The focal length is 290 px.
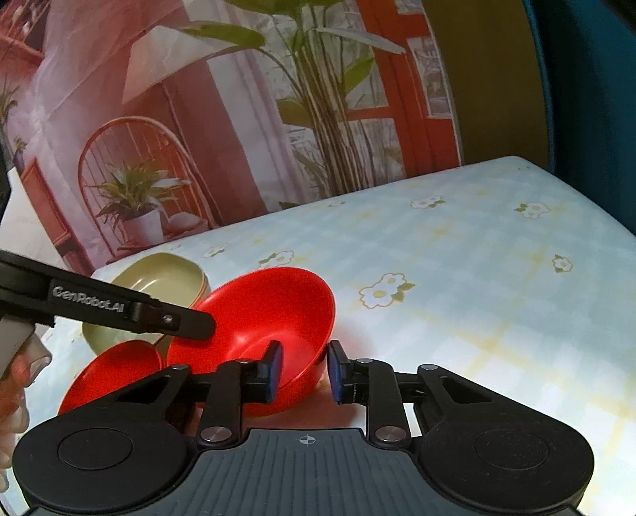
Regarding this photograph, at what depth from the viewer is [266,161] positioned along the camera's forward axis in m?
0.531

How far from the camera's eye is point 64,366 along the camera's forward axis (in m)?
0.311

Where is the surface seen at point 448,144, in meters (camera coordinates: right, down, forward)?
(0.249, -0.231, 0.435)

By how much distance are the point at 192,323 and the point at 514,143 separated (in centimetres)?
60.9

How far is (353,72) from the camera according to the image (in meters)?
0.397

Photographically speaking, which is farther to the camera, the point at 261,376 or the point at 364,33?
the point at 364,33

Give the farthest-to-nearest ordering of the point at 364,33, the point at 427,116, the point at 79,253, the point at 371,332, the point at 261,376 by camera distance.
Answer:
the point at 79,253, the point at 427,116, the point at 364,33, the point at 371,332, the point at 261,376

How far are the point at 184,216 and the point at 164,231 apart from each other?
0.079m

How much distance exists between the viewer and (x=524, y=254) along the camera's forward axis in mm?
209

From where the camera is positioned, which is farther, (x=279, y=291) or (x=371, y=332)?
(x=371, y=332)

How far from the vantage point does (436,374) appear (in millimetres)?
81

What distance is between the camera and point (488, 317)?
17.9 centimetres

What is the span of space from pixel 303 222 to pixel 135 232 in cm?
51.4

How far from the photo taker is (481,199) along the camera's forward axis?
12.16 inches

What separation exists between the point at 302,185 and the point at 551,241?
1.438 ft

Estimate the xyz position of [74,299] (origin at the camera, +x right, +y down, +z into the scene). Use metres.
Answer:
(-0.151, 0.015, 0.151)

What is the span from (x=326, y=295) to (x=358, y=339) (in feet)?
0.228

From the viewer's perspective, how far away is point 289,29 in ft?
1.194

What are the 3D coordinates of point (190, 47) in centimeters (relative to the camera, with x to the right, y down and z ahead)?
(-21.1, -42.5, 39.5)

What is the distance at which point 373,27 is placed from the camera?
341 mm

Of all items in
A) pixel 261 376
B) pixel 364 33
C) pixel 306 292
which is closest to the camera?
pixel 261 376

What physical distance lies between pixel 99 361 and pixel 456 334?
0.896ft

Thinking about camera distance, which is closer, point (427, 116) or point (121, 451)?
point (121, 451)
